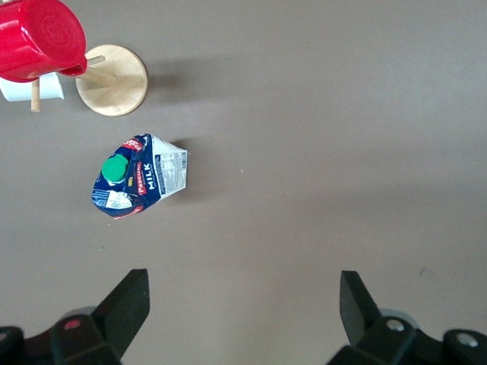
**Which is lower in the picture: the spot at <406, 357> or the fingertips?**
the spot at <406, 357>

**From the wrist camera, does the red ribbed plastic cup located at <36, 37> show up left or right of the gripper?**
left

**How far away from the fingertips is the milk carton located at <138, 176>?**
approx. 34 centimetres

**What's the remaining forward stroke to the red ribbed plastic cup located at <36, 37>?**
approx. 14 centimetres

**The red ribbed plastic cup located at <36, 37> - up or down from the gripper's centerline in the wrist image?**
up

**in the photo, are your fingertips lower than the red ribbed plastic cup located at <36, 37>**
yes

